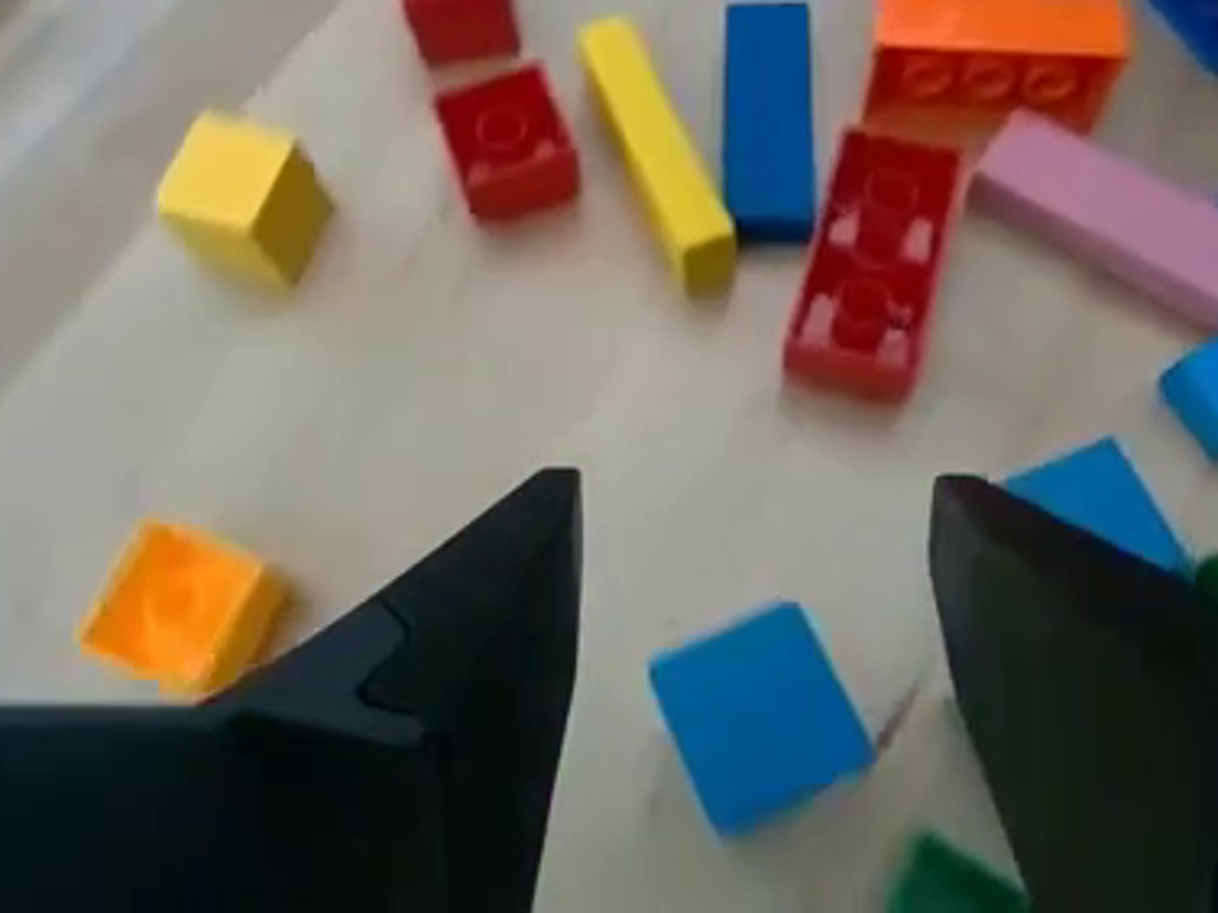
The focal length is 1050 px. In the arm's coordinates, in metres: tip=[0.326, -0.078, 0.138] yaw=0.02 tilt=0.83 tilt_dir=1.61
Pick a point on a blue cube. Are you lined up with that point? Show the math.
Blue cube: at (759, 713)
Spot straight below the gripper: (707, 668)
Gap right in the picture: about 0.009 m
Gap up in the picture: about -0.008 m
Picture right, in the arm's axes = (cos(yaw), sin(yaw)) = (cos(0.02), sin(0.02)) = (1.000, 0.020)
Picture up, in the arm's axes = (-sin(yaw), cos(yaw)) = (-0.020, 1.000)
Move = gap right * picture right + gap up * picture up = 0.009 * (1.000, 0.020) + (-0.008) * (-0.020, 1.000) = (0.009, -0.008) m
Target = tip + move = (0.326, -0.078) + (0.009, -0.008) = (0.335, -0.086) m
Length of the move = sqrt(0.009^2 + (-0.008)^2) = 0.012 m
Lined up (within 0.02 m)? 0.012 < 0.02, so yes
